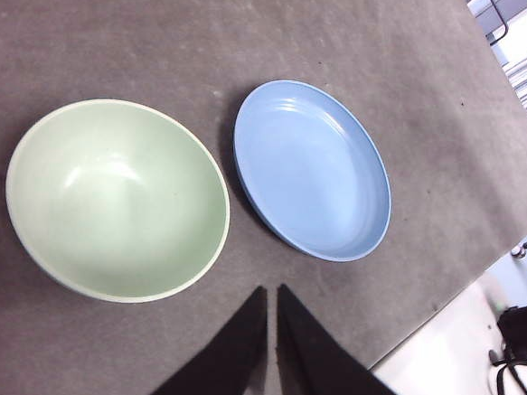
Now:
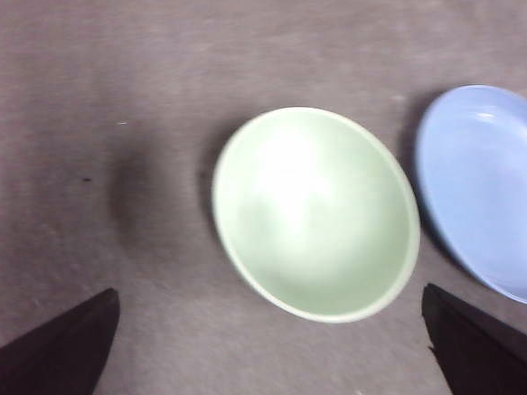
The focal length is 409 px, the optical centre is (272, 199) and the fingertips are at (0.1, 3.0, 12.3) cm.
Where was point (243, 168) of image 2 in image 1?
[46, 165]
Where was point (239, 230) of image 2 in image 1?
[47, 230]
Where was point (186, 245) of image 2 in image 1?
out of view
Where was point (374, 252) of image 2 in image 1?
[196, 234]
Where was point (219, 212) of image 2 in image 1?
[14, 212]
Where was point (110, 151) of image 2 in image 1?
out of view
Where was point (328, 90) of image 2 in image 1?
[145, 86]
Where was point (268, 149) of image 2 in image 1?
[76, 144]
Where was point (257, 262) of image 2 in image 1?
[70, 259]
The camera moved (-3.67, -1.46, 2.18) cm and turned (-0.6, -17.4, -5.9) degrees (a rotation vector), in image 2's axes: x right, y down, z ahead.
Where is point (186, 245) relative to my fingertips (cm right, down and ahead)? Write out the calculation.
Match in image 1: out of view, so can't triangulate
Estimated depth: about 27.5 cm
Right of the camera = (x - centre x) * depth / focal length = (186 - 272) * 27.5 / 409 = -5.8 cm
Down from the camera = (y - centre y) * depth / focal length = (245 - 199) * 27.5 / 409 = 3.1 cm
From the fingertips = (right, down, depth) - fingertips = (-5.8, 3.1, 27.5) - (0.1, 3.0, 12.3) = (-5.9, 0.1, 15.2) cm
Would closing now pinch that exact spot? no
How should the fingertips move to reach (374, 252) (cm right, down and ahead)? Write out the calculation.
Match in image 1: (196, 234)
Lens distortion: small
Without the rotation = (196, 234) rotated by (0.6, 17.4, 5.9) degrees = (318, 228)
Shift in x = 318 - 374 = -56 px
Pixels from centre = 318 - 272 = 46 px
Depth = (focal length * move right - pixels from centre * move ahead) / shift = (409 * (-3.67) - 46 * 2.18) / (-56) = (-1501.03 - 100.28) / (-56) = -1601.31 / (-56) = 28.6 cm
Right of the camera = (x - centre x) * depth / focal length = (374 - 272) * 28.6 / 409 = 7.1 cm
Down from the camera = (y - centre y) * depth / focal length = (252 - 199) * 28.6 / 409 = 3.7 cm
From the fingertips = (right, down, depth) - fingertips = (7.1, 3.7, 28.6) - (0.1, 3.0, 12.3) = (7.0, 0.7, 16.3) cm
Would closing now pinch that exact spot? no
